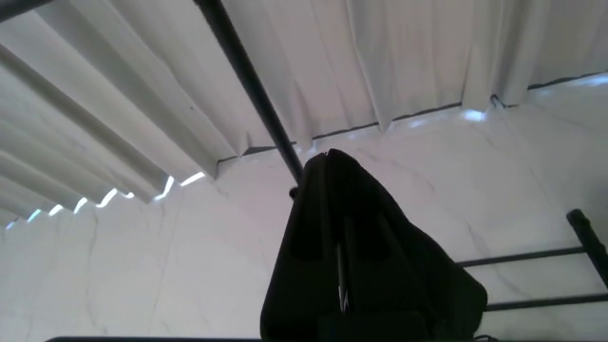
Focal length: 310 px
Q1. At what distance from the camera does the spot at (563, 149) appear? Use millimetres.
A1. Around 1168 millimetres

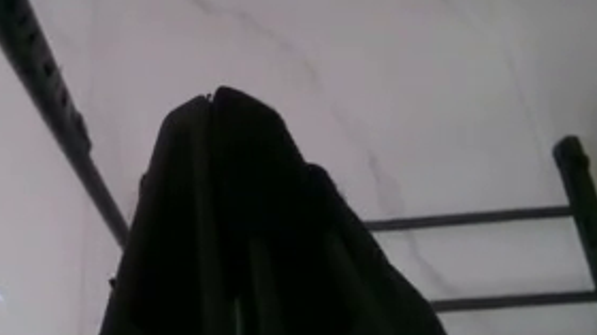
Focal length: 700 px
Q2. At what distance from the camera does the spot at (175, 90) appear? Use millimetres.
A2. Around 1336 millimetres

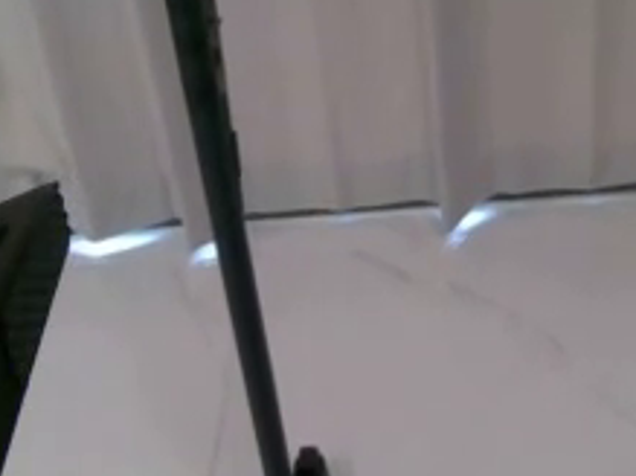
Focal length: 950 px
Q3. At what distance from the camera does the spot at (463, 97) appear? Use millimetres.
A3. Around 1494 millimetres

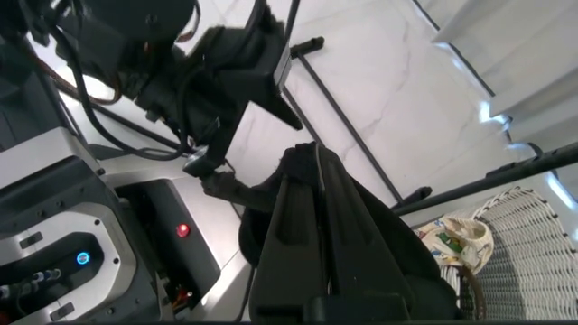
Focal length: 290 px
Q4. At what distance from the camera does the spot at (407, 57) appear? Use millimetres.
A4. Around 1299 millimetres

